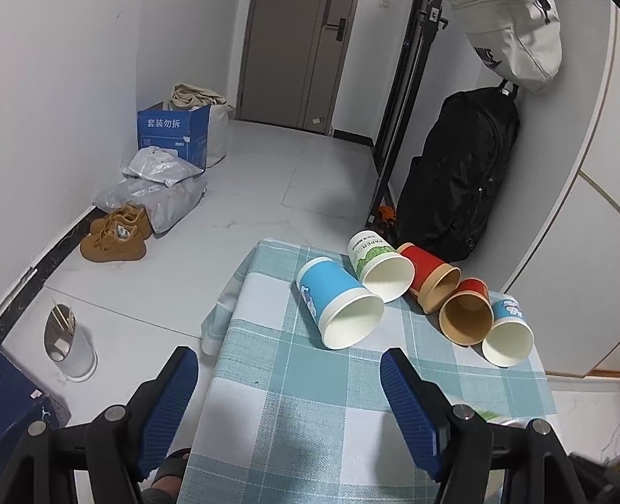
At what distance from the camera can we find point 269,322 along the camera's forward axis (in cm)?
24.3

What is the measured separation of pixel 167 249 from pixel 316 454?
0.765 meters

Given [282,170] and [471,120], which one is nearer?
[471,120]

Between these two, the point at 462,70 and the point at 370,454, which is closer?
the point at 370,454

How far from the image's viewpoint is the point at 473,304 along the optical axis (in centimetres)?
28.2

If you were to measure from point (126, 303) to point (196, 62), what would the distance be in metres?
1.314

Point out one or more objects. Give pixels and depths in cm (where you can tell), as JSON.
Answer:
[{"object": "bin", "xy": [69, 340]}, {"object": "black backpack", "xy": [457, 176], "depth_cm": 44.3}, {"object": "blue cup", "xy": [339, 304], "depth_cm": 21.1}, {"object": "blue carton", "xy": [174, 135], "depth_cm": 96.5}, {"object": "table", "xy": [317, 456], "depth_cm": 16.1}]

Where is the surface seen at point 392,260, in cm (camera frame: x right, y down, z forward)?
(7.9, 0.7, 27.7)

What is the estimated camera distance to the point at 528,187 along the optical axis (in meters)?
0.380

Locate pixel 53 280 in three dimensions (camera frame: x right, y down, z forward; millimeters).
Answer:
(-700, 60, 586)

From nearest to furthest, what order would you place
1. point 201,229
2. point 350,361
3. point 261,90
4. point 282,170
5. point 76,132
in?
point 350,361 → point 76,132 → point 201,229 → point 282,170 → point 261,90

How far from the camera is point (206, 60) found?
135.3cm

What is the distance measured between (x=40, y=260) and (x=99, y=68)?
0.591m

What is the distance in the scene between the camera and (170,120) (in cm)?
92.5

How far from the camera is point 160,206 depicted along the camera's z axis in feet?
2.610

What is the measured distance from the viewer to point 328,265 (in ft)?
0.826

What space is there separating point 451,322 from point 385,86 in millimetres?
1970

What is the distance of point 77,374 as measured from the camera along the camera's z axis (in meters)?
0.410
